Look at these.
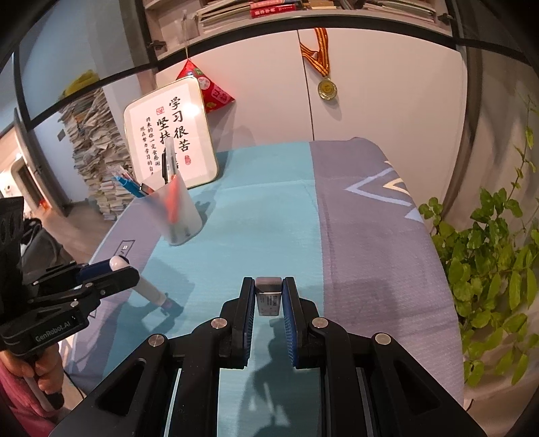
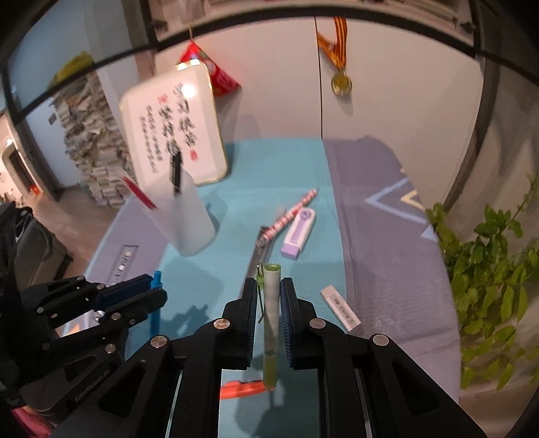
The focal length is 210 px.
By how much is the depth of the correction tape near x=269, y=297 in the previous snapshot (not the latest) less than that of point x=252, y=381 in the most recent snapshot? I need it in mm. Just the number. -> 37
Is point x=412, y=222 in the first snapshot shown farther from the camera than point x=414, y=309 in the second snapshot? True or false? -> True.
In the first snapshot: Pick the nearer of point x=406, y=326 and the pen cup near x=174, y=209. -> point x=406, y=326
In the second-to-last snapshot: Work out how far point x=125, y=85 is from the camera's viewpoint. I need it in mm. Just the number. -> 485
